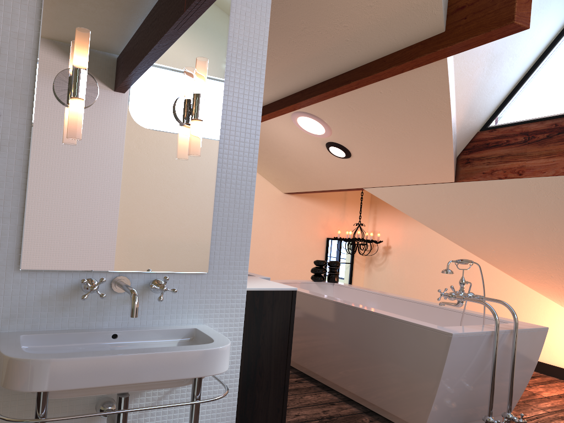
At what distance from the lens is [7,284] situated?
1471 mm

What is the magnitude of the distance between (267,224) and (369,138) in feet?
7.70

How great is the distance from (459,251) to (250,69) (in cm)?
400

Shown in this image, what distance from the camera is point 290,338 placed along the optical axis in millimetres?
2267

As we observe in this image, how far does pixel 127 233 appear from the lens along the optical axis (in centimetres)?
162

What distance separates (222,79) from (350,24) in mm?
1177

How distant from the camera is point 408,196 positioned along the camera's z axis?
4126mm

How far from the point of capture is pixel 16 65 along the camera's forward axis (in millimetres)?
1469

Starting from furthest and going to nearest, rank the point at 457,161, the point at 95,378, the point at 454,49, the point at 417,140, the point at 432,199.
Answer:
the point at 432,199, the point at 457,161, the point at 417,140, the point at 454,49, the point at 95,378

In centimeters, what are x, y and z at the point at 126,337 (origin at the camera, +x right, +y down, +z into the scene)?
(-51, 35, 160)

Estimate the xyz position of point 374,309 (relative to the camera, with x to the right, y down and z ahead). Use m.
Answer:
(0.58, 0.49, 3.07)

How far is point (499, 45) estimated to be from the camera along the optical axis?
113 inches

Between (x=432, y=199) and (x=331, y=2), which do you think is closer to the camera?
(x=331, y=2)

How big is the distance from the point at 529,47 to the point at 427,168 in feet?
3.35

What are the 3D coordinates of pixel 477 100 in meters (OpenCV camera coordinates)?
(1.28, -0.86, 3.20)

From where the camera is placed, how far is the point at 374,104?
3.24 m

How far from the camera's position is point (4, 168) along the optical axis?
146cm

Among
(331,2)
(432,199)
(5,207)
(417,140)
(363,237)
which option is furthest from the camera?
(363,237)

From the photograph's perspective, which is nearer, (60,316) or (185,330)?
(60,316)

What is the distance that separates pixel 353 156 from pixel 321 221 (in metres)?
2.13

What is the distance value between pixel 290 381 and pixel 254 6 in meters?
2.65

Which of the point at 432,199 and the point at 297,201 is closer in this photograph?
the point at 432,199

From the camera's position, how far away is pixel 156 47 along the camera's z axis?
5.45 ft
